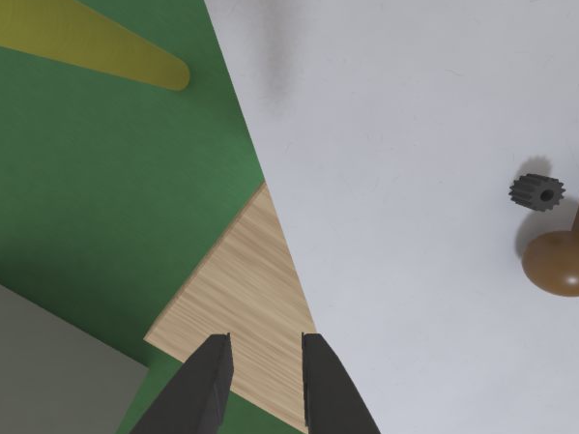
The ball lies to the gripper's right.
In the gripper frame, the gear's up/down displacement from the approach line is 3 centimeters up.
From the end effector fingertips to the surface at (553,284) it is 19 centimeters.
